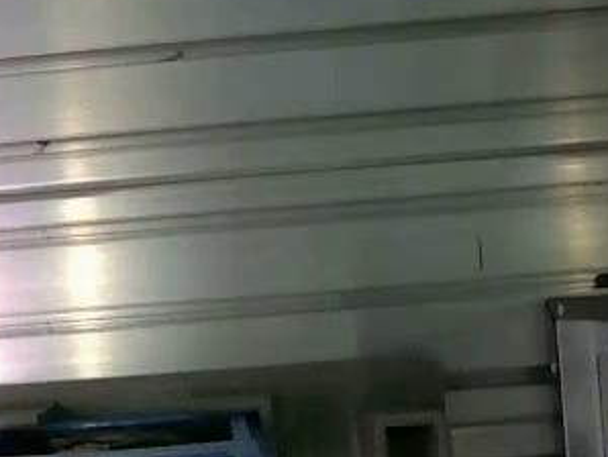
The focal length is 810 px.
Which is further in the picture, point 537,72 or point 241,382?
point 537,72

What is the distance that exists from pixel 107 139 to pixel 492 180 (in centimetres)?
17.6

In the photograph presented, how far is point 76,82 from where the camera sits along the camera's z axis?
368mm

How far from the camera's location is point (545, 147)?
0.390 m

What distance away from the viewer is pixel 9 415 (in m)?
0.330

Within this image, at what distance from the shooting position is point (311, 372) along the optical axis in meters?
0.362

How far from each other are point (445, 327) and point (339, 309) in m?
0.048

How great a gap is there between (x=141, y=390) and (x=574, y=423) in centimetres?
18.8

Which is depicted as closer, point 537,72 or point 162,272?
point 162,272

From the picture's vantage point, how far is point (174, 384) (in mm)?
356

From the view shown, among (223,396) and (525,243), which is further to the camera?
(525,243)

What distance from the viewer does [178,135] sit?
1.221ft

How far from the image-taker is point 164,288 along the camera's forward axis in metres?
0.364

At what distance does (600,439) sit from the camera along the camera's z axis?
36.1cm

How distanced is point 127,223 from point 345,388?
0.123 metres

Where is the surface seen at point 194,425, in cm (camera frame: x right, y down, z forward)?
(-4.3, 7.9, 31.8)

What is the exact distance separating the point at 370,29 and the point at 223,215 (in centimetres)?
10.9

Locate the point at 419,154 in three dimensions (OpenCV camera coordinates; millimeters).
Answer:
(51, -33, 383)

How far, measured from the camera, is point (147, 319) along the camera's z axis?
0.362 meters

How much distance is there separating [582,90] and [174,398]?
0.758 feet

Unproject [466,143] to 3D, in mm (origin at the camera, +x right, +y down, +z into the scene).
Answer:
(72, -38, 385)
